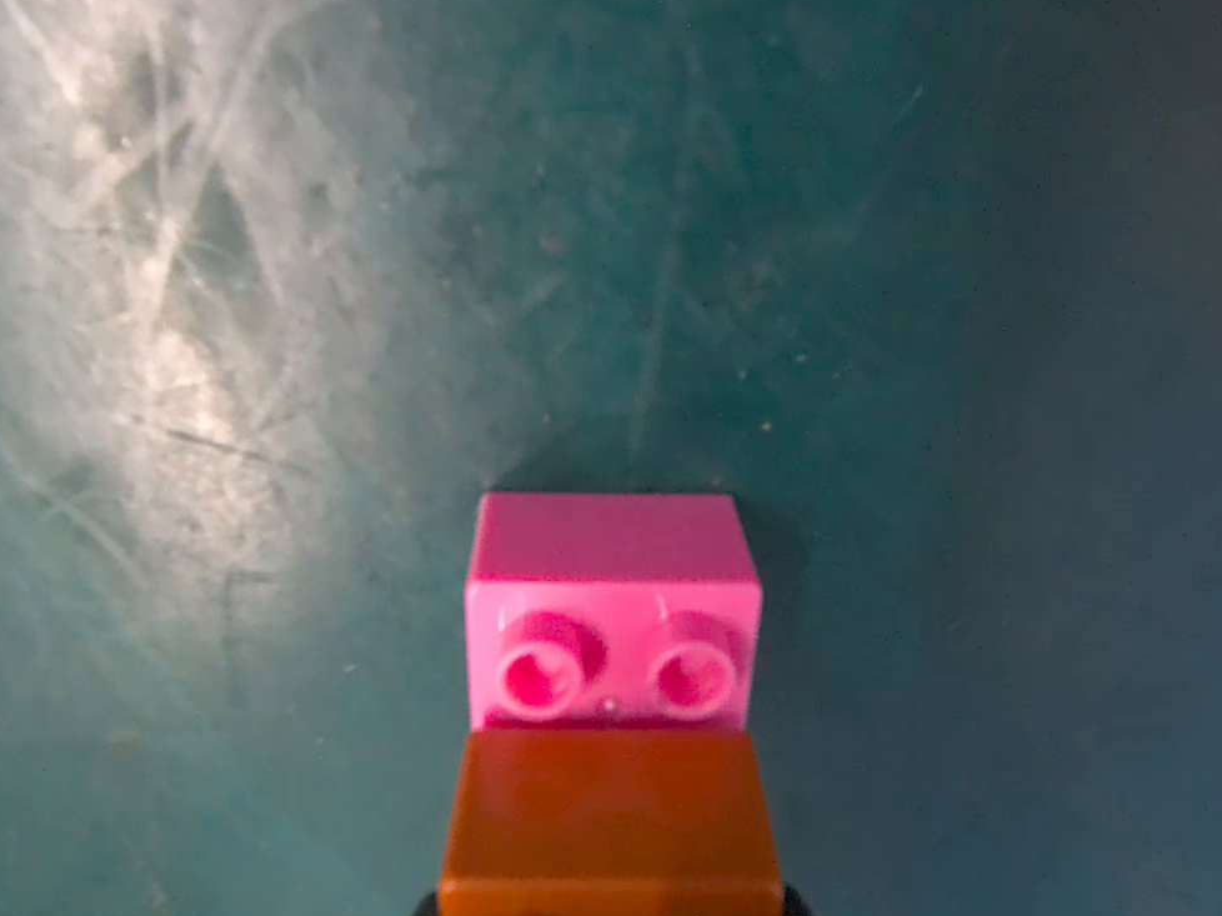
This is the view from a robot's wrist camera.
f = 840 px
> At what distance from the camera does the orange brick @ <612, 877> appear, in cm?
About 7.6 centimetres from the camera.
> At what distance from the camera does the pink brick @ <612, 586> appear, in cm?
About 8.7 centimetres from the camera.
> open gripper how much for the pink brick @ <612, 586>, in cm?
Around 3.1 centimetres, I'd say.
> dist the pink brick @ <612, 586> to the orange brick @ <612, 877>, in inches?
Close to 1.0 inches.
